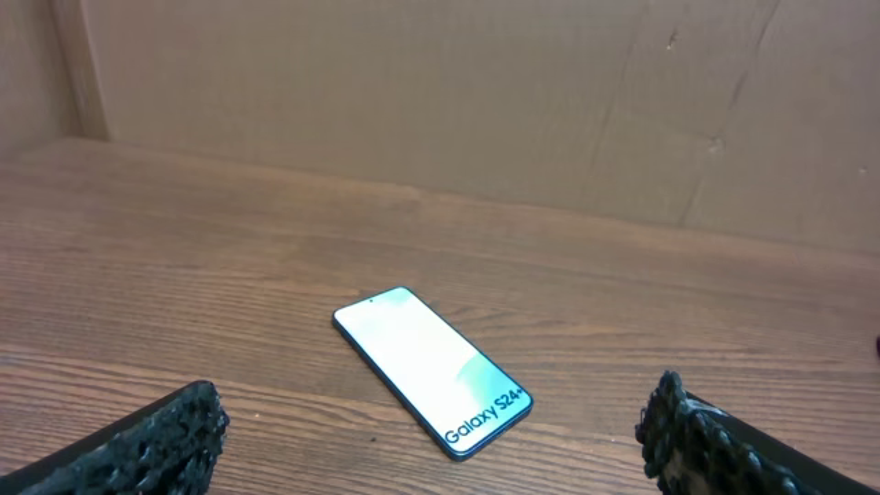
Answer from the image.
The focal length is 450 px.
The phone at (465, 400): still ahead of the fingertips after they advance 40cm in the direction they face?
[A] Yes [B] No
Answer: B
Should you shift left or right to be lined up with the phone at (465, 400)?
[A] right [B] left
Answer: A
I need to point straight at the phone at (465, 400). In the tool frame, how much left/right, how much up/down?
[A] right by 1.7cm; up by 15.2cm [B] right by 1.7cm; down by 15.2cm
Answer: B
